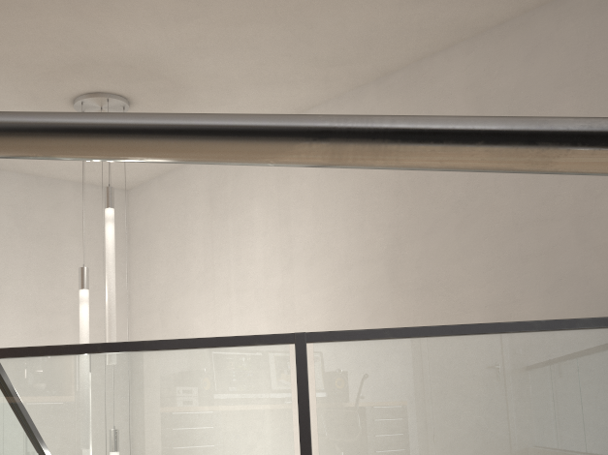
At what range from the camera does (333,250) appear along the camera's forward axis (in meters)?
5.64

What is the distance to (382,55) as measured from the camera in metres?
5.18

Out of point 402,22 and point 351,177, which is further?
point 351,177

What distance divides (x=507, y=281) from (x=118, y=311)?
12.6 ft

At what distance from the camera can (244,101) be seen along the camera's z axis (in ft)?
18.9

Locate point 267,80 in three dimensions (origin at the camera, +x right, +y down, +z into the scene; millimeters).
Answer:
(-233, -915, 5435)

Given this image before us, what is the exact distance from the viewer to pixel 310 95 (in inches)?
225

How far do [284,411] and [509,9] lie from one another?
96.4 inches

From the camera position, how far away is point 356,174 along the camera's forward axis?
5566 mm

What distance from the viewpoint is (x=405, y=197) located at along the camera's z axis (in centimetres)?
523

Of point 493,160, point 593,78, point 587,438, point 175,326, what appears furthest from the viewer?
point 175,326

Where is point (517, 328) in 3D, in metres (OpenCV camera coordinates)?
(0.97, 0.47, 3.98)

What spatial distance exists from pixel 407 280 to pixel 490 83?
47.6 inches

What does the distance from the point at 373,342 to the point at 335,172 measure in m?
1.93

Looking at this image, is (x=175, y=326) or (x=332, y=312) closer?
(x=332, y=312)

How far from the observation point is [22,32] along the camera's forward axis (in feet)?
15.0

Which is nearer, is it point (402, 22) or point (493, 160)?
point (493, 160)

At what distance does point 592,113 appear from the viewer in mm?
4402

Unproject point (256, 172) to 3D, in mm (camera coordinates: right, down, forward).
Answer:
(-350, -399, 6326)

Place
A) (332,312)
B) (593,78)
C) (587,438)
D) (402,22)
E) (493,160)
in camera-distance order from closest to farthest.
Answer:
(493,160)
(587,438)
(593,78)
(402,22)
(332,312)

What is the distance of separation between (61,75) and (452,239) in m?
2.51

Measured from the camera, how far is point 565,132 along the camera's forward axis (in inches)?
9.0

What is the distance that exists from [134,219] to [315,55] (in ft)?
9.92
